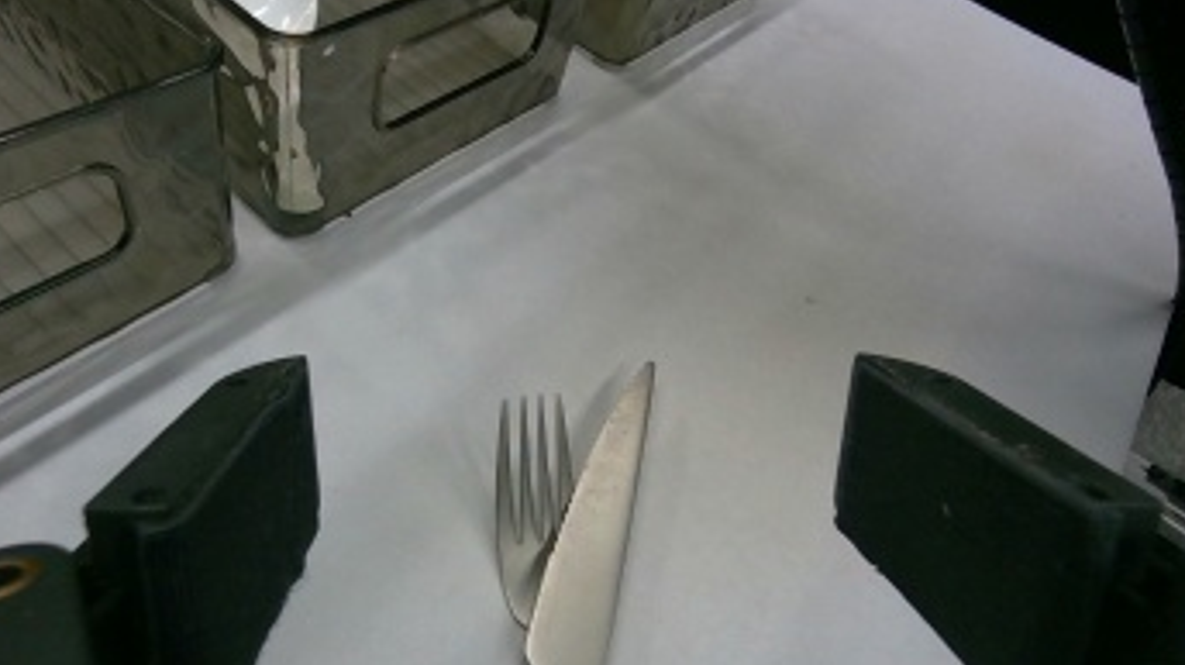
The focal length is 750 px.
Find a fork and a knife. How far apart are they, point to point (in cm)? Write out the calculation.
Fork: pixel (532, 501), depth ≈ 21.4 cm
Knife: pixel (566, 639), depth ≈ 19.0 cm
Difference in the image plane ≈ 3.2 cm
Depth difference = 21.4 - 19.0 = 2.4 cm
Straight-line distance = sqrt(difference in the image plane^2 + depth difference^2) = sqrt(3.2^2 + 2.4^2) = 4.0 cm
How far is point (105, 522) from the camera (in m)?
0.064
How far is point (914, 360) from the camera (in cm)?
28.2
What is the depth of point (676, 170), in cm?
31.8
